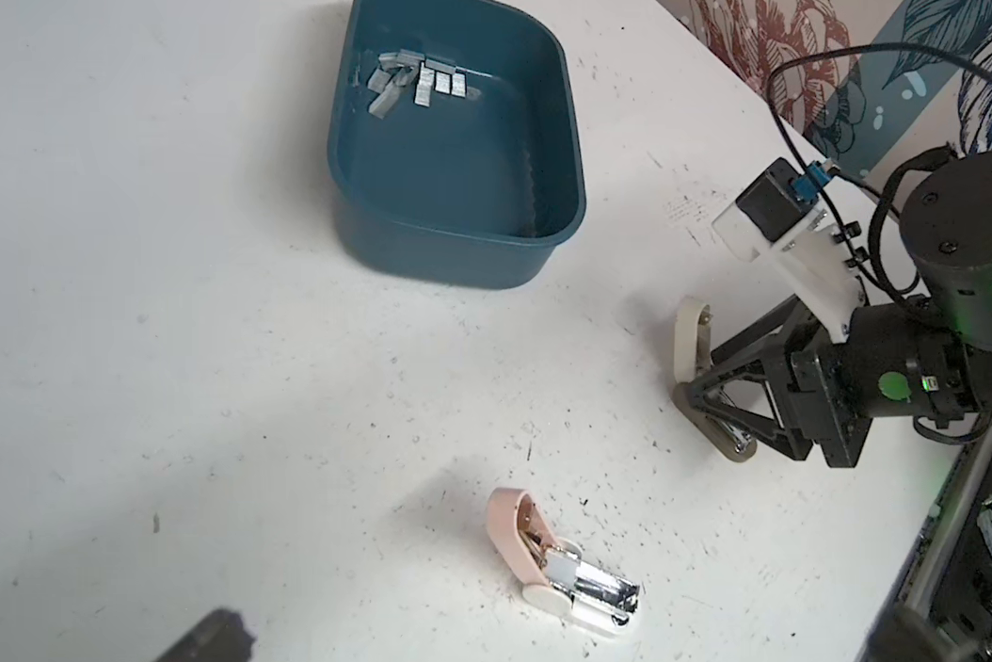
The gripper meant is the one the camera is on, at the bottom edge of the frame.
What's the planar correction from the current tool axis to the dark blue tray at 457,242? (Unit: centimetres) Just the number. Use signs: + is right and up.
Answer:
-5.3, -6.5
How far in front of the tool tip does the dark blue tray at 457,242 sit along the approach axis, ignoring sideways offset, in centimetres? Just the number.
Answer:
28.2
